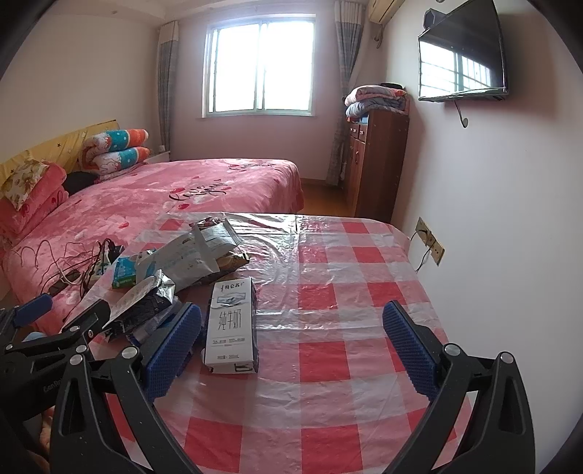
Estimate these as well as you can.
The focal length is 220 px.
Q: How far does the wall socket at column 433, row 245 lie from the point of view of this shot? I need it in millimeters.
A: 979 millimeters
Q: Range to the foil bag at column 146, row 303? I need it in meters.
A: 0.226 meters
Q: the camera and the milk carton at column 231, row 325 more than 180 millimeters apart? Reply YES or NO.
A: YES
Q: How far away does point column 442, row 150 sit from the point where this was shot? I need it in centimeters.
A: 89.0 centimeters
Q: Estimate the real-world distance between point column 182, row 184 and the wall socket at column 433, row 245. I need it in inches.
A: 54.1 inches
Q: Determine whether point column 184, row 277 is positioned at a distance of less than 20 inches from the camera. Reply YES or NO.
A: YES
